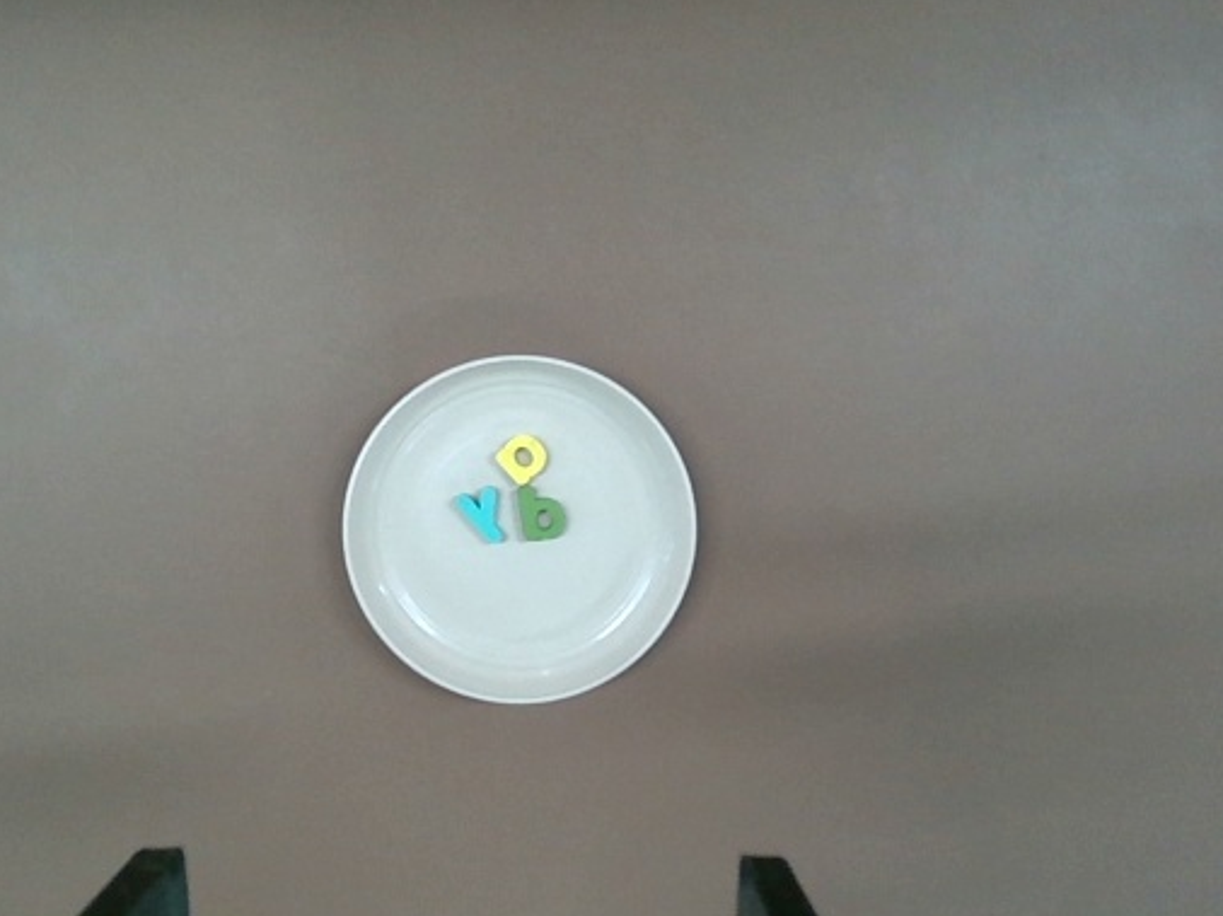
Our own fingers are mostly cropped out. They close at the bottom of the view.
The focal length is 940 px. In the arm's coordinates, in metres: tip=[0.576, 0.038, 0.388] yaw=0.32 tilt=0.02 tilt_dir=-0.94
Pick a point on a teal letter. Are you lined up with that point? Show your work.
Teal letter: at (482, 513)
Spot straight below the gripper: (503, 547)
Offset right in the image ≈ -0.012 m
Offset up in the image ≈ 0.021 m
Image right, in the arm's axes = (cos(yaw), sin(yaw)) = (cos(0.32), sin(0.32)) = (0.949, 0.315)
Image up, in the arm's axes = (-sin(yaw), cos(yaw)) = (-0.315, 0.949)
Move = offset right × image right + offset up × image up = -0.012 × (0.949, 0.315) + 0.021 × (-0.315, 0.949) = (-0.018, 0.016) m
New position = tip + move = (0.576, 0.038) + (-0.018, 0.016) = (0.558, 0.054) m
Length of the move = √((-0.018)² + 0.016²) = 0.024 m
Lined up (within 0.02 m)? 0.024 ≥ 0.02, so no
